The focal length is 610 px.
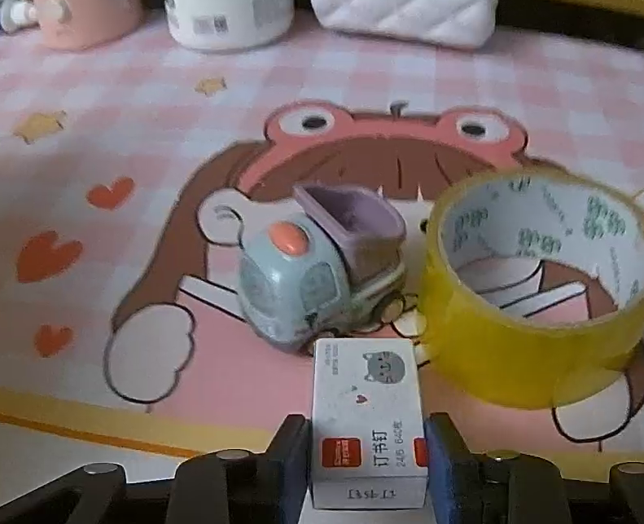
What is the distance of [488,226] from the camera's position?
0.240m

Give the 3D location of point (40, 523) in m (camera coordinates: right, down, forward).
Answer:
(-0.044, 0.040, 0.081)

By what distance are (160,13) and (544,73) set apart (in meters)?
0.314

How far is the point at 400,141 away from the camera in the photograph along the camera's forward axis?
32.0cm

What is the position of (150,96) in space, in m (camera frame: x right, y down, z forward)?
(-0.111, -0.105, 0.368)

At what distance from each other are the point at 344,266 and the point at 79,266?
130 mm

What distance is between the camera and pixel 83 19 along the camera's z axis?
41.6 cm

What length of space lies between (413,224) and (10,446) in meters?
0.193

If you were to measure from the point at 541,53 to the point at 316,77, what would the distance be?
16.7cm

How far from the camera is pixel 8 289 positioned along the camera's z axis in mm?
252

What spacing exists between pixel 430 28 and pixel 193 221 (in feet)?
0.713

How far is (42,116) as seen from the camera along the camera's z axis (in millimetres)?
361

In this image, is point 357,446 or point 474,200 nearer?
point 357,446

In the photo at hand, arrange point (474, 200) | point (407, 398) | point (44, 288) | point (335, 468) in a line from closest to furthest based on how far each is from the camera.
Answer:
point (335, 468), point (407, 398), point (474, 200), point (44, 288)

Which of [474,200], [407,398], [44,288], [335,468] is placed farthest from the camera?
[44,288]

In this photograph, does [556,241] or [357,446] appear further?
[556,241]

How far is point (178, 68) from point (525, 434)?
325 millimetres

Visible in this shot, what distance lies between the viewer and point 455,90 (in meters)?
0.362

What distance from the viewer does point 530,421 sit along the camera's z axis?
0.198 metres

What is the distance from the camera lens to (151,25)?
1.493 feet

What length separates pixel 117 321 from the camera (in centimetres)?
23.7

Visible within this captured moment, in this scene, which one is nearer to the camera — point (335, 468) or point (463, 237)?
point (335, 468)

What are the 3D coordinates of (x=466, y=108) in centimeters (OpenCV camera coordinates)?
(8.4, -9.1, 34.5)
